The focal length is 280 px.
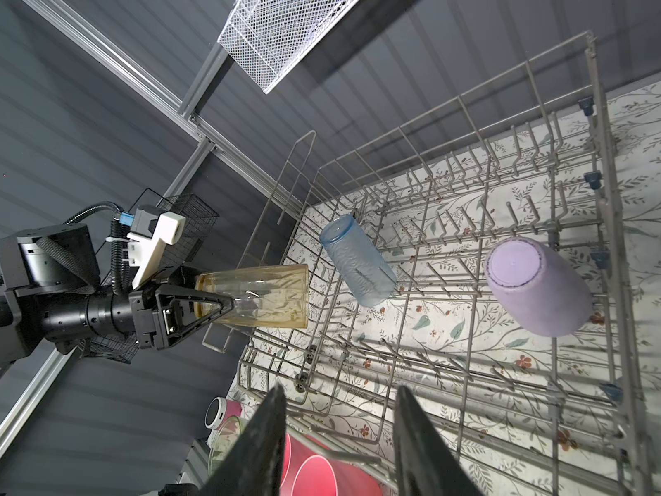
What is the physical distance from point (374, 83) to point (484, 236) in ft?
1.189

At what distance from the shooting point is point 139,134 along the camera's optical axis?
766 millimetres

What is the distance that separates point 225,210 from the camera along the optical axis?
90.3 cm

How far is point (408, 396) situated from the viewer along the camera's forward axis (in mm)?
89

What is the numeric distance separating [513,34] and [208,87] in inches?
27.18

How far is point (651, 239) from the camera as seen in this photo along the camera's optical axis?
11.80 inches

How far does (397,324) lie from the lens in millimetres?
493

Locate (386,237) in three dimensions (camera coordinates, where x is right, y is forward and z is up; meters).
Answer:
(0.128, 0.626, 0.024)

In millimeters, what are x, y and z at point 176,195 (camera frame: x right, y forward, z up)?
(-433, 797, 139)

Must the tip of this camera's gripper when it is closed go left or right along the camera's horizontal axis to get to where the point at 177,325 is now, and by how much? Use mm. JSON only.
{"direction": "left", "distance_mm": 176}

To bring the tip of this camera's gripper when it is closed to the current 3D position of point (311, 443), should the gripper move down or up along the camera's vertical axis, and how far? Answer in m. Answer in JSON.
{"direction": "down", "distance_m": 0.109}

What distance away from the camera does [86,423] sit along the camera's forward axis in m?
0.650

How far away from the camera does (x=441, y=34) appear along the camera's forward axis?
0.454 meters

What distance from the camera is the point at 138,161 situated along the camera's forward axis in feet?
2.488

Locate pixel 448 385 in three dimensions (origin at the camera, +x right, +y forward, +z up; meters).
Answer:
(0.164, 0.384, -0.179)

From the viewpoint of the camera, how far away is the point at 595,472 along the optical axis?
254 mm

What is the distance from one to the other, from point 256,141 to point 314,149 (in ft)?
0.625

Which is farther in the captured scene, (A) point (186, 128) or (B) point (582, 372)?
(A) point (186, 128)

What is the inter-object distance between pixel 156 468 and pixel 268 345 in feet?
1.276

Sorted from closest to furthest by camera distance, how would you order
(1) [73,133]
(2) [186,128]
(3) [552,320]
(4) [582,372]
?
(3) [552,320]
(4) [582,372]
(1) [73,133]
(2) [186,128]

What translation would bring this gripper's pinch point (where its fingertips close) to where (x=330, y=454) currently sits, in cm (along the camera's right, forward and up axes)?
(-0.2, 13.7, -11.0)

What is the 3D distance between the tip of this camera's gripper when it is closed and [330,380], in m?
0.481

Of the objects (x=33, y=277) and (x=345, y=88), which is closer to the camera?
(x=33, y=277)

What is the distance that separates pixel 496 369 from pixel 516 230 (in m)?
0.194

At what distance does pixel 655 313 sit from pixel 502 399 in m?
0.174

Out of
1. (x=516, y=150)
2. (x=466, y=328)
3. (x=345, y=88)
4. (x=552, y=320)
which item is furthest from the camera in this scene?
(x=345, y=88)

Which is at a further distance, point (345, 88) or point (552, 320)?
point (345, 88)
